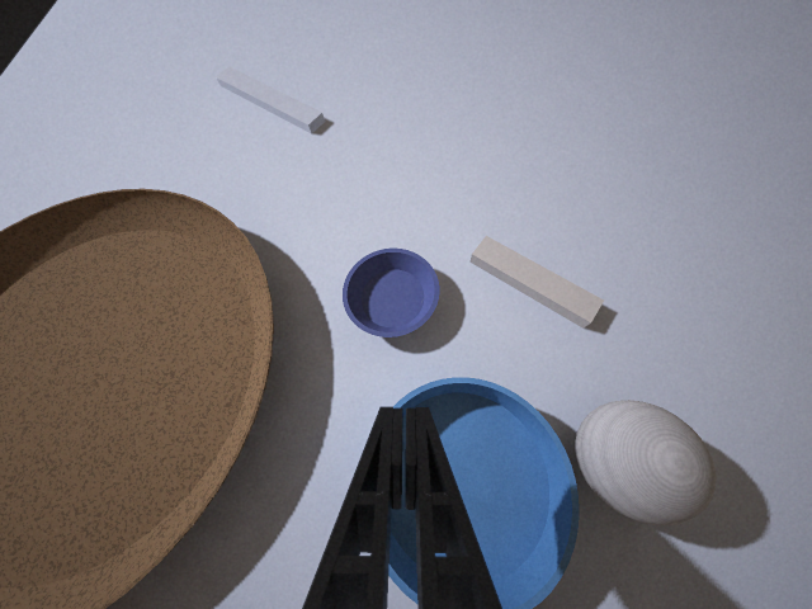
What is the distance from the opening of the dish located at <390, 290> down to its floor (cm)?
1.0
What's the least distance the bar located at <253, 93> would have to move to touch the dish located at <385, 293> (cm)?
12.4
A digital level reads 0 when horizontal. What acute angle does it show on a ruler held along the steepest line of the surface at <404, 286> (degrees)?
0
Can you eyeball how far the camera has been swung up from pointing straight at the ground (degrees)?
23
